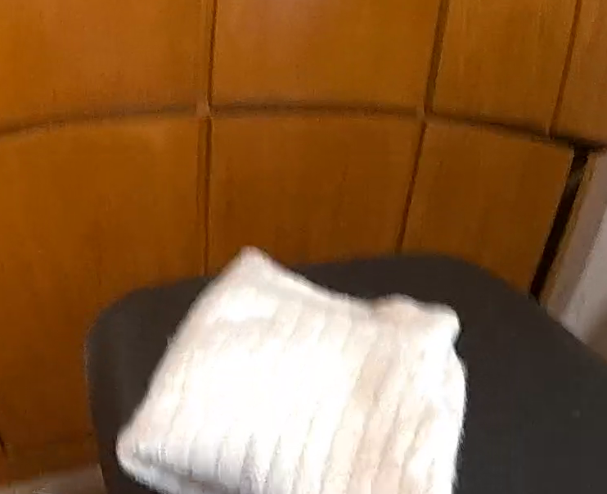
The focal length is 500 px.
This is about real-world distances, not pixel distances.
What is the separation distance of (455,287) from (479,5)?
49.7 centimetres

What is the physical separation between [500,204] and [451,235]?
140mm

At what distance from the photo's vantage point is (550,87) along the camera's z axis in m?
0.93

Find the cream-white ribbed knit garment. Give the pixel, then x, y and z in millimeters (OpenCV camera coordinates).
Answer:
[304, 405], at (1, 112, 343)

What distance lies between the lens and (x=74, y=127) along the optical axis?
1.911 feet

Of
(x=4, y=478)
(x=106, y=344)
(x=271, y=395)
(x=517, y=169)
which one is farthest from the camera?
(x=517, y=169)

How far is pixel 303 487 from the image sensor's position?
30.3 cm

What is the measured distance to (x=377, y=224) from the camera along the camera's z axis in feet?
2.92

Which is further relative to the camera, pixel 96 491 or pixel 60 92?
pixel 96 491

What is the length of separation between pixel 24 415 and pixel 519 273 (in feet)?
3.68

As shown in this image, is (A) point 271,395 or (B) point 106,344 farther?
(B) point 106,344

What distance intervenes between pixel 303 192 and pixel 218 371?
48.6 cm

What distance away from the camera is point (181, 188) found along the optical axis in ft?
2.27

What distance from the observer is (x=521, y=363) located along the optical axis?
0.54m

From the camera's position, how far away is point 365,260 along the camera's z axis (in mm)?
716

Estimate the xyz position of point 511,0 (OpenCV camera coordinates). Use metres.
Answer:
(0.375, -0.464, 0.782)

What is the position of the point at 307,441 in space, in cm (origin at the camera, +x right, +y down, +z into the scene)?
(0.3, 13.2, 32.5)

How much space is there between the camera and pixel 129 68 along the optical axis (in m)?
0.58
